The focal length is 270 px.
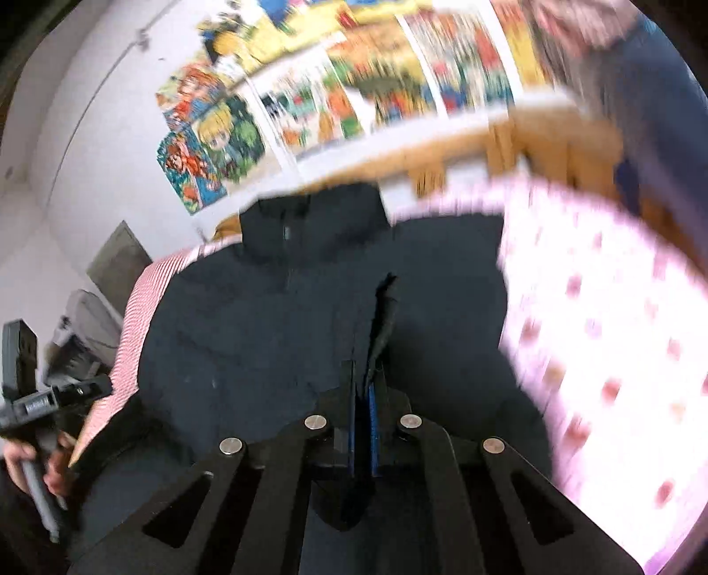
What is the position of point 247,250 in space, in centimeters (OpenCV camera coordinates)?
(-16.4, -7.4, 38.5)

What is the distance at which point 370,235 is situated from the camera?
1.126 ft

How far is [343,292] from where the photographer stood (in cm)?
29.4

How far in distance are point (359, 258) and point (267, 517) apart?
0.974 ft

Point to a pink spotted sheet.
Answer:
[620, 331]

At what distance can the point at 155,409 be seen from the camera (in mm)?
251

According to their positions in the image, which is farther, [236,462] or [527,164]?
[527,164]

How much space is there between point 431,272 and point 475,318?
0.07 meters

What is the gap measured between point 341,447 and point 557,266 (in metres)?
0.25

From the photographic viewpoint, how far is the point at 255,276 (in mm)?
368

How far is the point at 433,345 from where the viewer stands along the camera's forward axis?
0.681 feet

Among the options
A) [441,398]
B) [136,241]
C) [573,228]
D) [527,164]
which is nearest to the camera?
[441,398]

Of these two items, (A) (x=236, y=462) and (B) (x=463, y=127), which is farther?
(B) (x=463, y=127)

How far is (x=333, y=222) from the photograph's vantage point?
344 mm

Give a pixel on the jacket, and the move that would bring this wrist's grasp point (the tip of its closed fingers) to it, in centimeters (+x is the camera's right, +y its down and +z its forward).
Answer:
(266,318), offset (-10.6, -1.4, 17.6)

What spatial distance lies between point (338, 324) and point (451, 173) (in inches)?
29.64

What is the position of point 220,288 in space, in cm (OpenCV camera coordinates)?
(-20.0, -1.6, 36.7)

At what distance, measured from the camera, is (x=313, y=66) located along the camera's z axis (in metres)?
0.61

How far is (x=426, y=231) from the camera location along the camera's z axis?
0.31 meters
